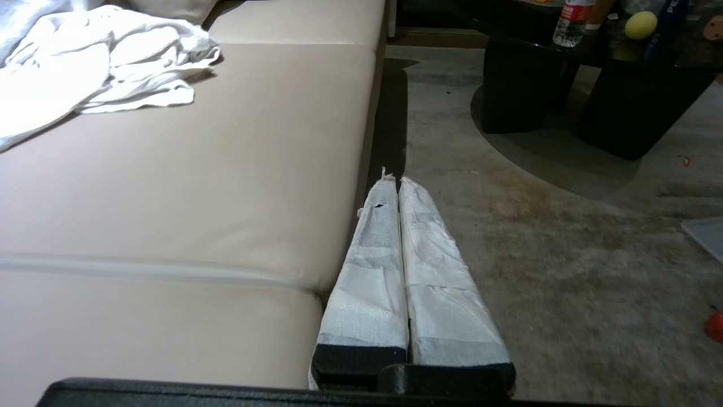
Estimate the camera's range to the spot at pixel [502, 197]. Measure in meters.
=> Estimated at 1.165 meters.
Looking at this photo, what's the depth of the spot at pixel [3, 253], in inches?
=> Close to 17.6 inches.
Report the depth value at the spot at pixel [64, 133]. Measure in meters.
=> 0.625 meters or so.
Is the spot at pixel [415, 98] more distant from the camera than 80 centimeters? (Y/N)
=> Y
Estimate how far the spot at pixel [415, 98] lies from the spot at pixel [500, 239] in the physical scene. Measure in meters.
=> Best guess: 0.875 meters.
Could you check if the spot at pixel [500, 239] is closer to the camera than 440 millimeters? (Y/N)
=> N
